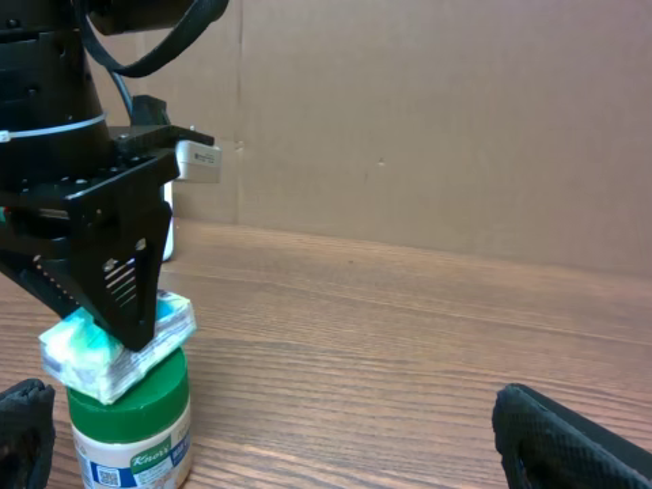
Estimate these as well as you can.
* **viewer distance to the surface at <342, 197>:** 0.620m
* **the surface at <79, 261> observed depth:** 0.173m
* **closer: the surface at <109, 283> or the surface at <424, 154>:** the surface at <109, 283>
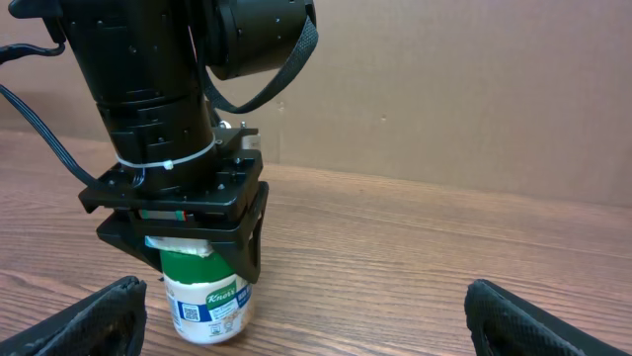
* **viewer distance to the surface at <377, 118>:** 0.589m
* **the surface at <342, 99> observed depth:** 0.587m
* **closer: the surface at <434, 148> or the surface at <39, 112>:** the surface at <434, 148>
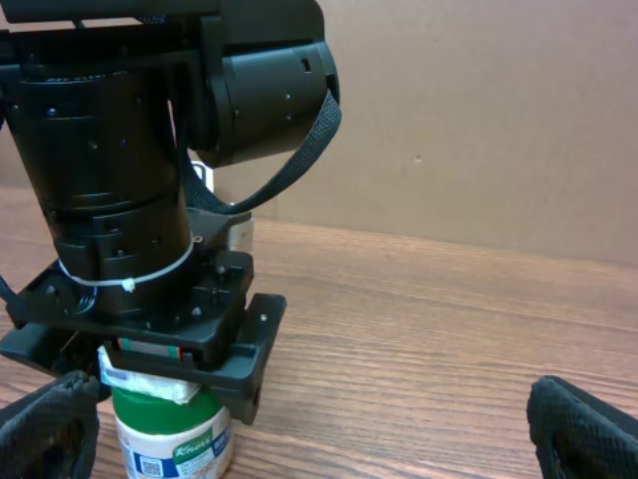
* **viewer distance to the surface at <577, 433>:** 0.077m
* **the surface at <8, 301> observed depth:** 0.204m
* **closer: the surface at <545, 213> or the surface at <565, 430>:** the surface at <565, 430>
